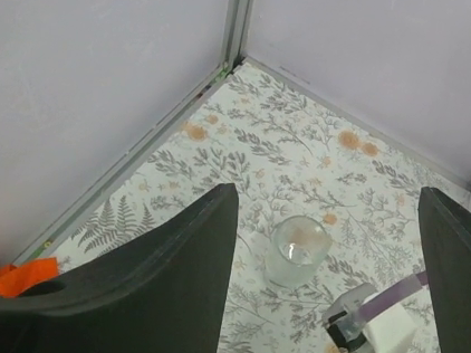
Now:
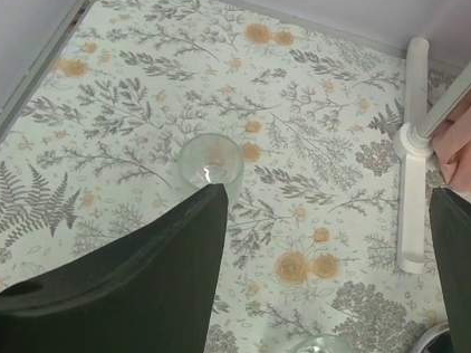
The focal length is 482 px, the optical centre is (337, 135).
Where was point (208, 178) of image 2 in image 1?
[289, 254]
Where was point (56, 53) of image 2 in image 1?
[181, 116]
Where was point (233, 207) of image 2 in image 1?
[301, 286]
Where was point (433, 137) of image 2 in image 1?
out of view
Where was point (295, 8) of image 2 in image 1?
[384, 126]
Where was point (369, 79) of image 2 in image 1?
hidden
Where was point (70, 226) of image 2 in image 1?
hidden
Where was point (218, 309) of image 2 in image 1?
out of view
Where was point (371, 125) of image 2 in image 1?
hidden
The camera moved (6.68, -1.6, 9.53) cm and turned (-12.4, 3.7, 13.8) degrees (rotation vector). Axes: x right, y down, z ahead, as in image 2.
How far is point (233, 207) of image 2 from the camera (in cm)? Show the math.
Same point in image 1: (301, 286)
Lens distortion: small
Corrected for the turn = (301, 286) rotated by (12.4, -3.7, -13.8) degrees = (295, 186)
Shift in x = 295 - 233 = 62 px
Pixels from centre = 295 - 337 = -42 px
Depth = (focal length * move right - pixels from centre * move ahead) / shift = (482 * 6.68 - (-42) * 9.53) / 62 = (3219.76 - (-400.26)) / 62 = 3620.02 / 62 = 58.4 cm
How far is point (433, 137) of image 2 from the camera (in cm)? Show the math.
Same point in image 1: out of view, so can't triangulate
Estimated depth: about 64.3 cm
